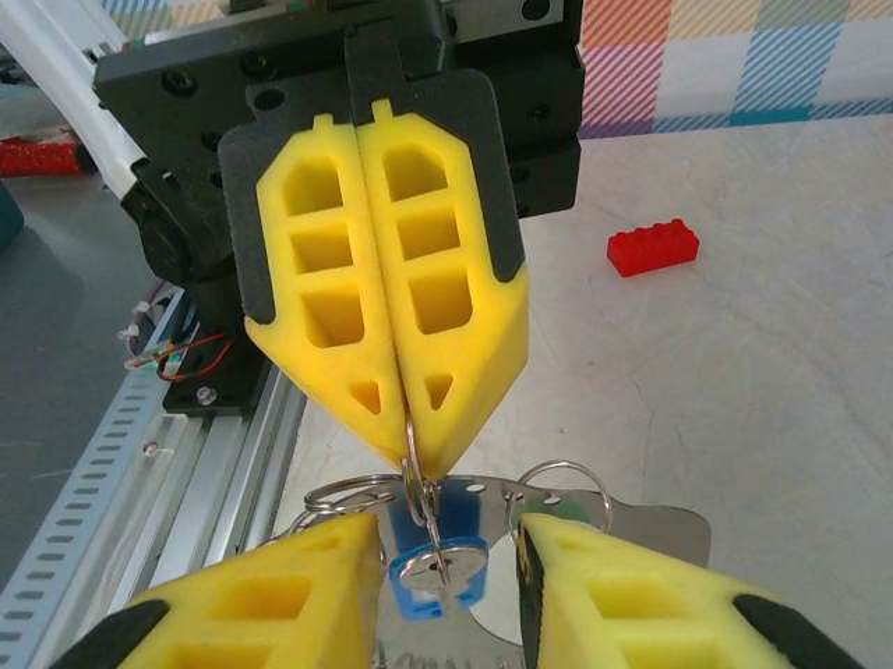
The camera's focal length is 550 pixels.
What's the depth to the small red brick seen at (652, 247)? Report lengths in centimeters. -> ~43.1cm.
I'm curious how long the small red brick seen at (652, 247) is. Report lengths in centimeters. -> ~7.0cm.
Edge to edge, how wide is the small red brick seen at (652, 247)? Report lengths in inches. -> ~1.4in.
